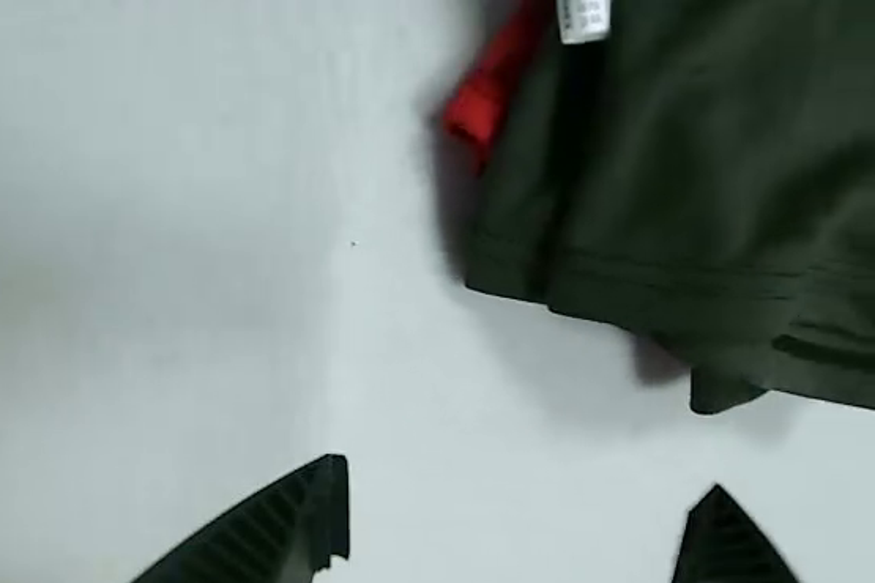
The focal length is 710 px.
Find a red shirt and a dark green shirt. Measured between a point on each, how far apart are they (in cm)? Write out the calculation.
Red shirt: at (487, 85), depth ≈ 19.6 cm
Dark green shirt: at (685, 158), depth ≈ 18.1 cm
Gap across the image ≈ 5.3 cm
Depth gap = 19.6 − 18.1 = 1.5 cm
Distance = √(gap across the image² + depth gap²) = √(5.3² + 1.5²) = 5.5 cm
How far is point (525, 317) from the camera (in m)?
0.23
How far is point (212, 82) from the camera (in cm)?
19.7
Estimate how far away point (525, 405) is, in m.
0.23
